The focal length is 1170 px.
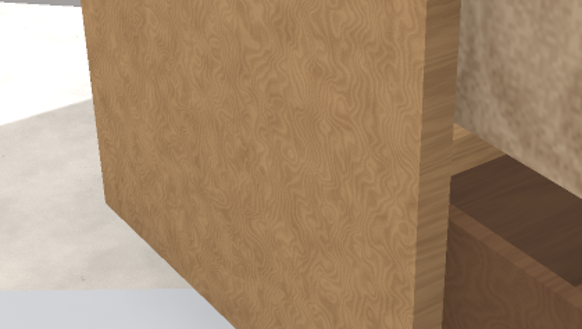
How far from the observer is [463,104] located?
1.378 ft

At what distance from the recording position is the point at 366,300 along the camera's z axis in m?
0.473

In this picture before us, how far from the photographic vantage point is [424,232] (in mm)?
428

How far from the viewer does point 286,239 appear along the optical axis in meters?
0.515

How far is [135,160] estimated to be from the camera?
25.09 inches
